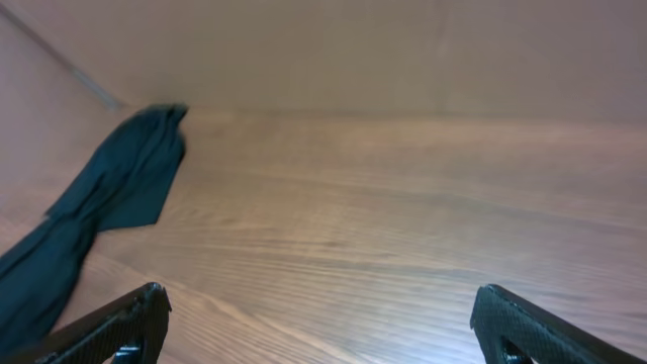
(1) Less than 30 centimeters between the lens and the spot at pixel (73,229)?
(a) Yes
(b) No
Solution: b
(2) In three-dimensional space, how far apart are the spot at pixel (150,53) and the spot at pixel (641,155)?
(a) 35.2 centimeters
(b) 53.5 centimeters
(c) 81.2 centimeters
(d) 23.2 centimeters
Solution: c
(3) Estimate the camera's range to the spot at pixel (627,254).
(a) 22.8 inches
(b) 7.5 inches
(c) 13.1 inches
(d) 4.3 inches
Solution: c
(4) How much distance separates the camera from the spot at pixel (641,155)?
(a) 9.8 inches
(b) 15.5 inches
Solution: b
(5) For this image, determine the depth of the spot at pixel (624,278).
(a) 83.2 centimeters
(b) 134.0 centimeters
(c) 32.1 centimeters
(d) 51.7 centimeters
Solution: c
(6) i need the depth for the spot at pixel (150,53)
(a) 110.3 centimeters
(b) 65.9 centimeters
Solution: b
